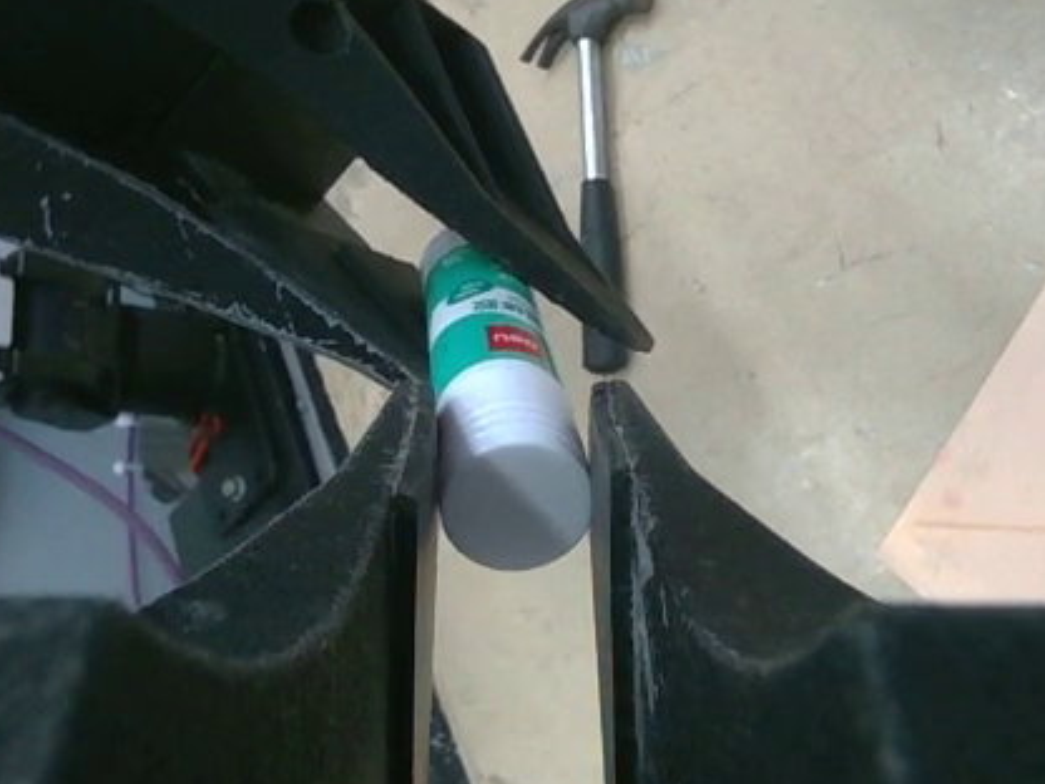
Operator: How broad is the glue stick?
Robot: A gripper closing on the glue stick needs an opening of about 0.7in.
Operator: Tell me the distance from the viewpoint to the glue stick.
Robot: Measured from the camera, the glue stick is 5.4in away.
